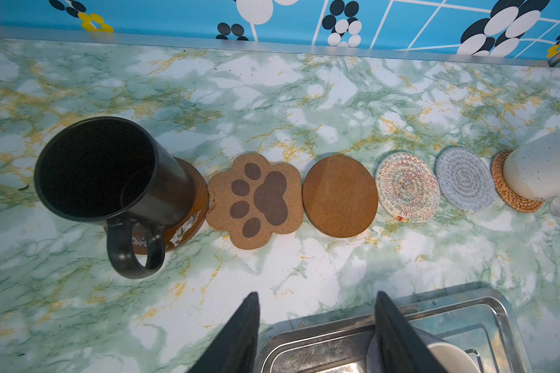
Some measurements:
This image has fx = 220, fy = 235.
To hold on to the black mug at pixel (101, 171) with a single half-width crop, which side should I cut away, right or left?
Right

To move the view from the brown disc at pixel (195, 212) over to the black mug at pixel (101, 171), should the frame pan right or left?
Left

On which side should I place a label so it sits over the brown disc at pixel (195, 212), right or left?
Left

